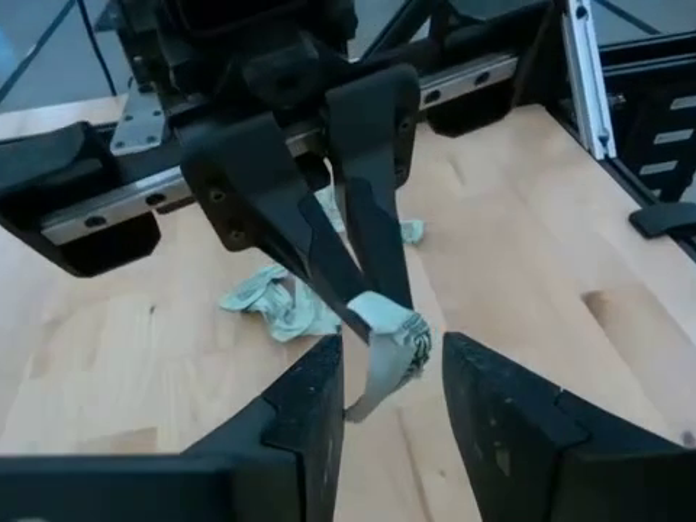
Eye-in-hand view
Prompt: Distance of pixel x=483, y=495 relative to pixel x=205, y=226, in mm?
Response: 359 mm

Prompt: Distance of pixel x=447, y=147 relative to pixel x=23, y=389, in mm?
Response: 395 mm

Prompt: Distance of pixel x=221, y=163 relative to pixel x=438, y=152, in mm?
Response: 352 mm

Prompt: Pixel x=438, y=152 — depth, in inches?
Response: 17.8 in

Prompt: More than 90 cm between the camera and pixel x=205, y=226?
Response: no

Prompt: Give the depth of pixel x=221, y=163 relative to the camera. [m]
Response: 0.130 m

